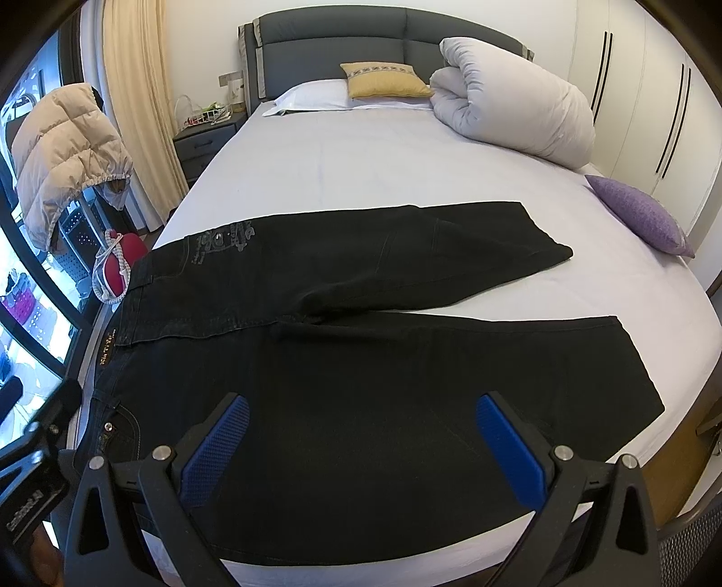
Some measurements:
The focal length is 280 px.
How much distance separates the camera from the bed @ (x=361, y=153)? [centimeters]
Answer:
around 65.3 cm
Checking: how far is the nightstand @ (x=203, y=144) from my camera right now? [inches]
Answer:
around 48.9 in
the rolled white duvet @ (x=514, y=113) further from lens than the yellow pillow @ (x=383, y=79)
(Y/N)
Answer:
N
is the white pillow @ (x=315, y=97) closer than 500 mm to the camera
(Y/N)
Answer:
N
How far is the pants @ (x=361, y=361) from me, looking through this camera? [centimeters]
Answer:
around 27.8 cm
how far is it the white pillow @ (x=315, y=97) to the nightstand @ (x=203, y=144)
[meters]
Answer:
around 0.757 m
